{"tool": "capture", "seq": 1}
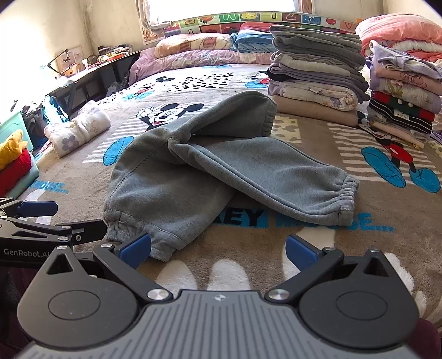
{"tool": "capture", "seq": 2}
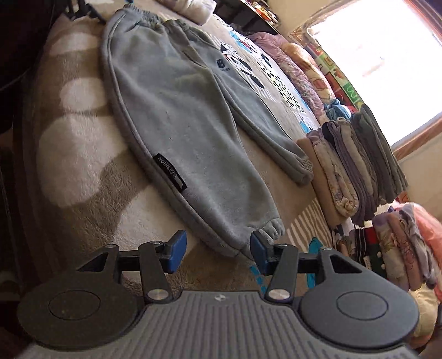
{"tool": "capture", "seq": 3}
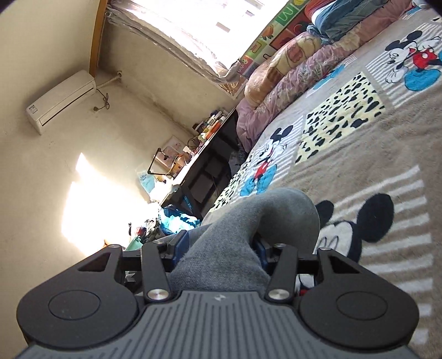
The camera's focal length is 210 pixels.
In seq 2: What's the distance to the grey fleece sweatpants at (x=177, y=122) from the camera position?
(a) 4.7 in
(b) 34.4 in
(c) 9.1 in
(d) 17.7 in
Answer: (c) 9.1 in
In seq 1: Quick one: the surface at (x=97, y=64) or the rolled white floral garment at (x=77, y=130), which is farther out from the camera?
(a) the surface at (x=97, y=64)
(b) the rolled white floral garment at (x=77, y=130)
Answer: (a) the surface at (x=97, y=64)
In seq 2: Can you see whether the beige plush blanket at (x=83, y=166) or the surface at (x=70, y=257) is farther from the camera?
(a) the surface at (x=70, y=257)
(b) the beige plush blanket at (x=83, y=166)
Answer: (b) the beige plush blanket at (x=83, y=166)
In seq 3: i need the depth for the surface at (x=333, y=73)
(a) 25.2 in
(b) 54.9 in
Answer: (a) 25.2 in
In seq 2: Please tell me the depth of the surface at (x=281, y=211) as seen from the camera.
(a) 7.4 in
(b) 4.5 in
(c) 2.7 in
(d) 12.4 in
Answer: (d) 12.4 in
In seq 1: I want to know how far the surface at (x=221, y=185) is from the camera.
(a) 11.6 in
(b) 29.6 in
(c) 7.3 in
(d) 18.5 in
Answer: (a) 11.6 in
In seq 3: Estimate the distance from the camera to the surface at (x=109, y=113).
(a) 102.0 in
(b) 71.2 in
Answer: (b) 71.2 in
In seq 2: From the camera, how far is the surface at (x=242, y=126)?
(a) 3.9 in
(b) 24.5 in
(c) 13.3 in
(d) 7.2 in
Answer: (c) 13.3 in
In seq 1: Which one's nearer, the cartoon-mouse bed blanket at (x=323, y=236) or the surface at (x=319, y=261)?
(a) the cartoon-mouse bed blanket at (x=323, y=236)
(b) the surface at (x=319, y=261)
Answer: (b) the surface at (x=319, y=261)
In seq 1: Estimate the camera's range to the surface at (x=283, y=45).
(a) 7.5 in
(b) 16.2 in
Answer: (b) 16.2 in
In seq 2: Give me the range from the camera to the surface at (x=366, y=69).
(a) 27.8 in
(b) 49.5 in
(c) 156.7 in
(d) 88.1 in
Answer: (b) 49.5 in
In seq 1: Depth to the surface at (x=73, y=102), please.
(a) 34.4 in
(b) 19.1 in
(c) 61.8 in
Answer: (c) 61.8 in
